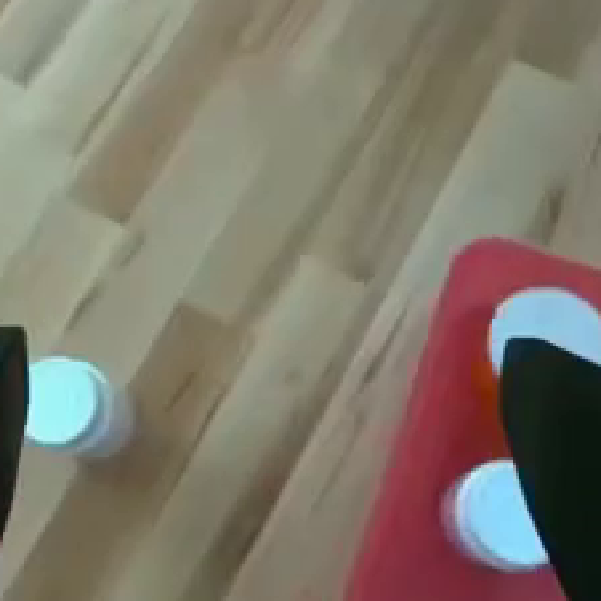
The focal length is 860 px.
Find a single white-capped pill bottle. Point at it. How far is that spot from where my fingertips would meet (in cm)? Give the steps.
Where the fingertips would meet: pixel (280, 382), depth ≈ 11.0 cm
Single white-capped pill bottle: pixel (67, 405), depth ≈ 34.8 cm
Ahead = object depth − fingertip depth = 34.8 − 11.0 = 23.8 cm
Right of the fingertips ≈ -6.4 cm
Down from the fingertips ≈ 5.1 cm
Distance = √(ahead² + right² + down²) = √(23.8² + (-6.4)² + 5.1²) = 25.2 cm
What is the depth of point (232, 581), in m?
0.385
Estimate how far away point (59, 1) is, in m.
0.495
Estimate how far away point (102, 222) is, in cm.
44.8
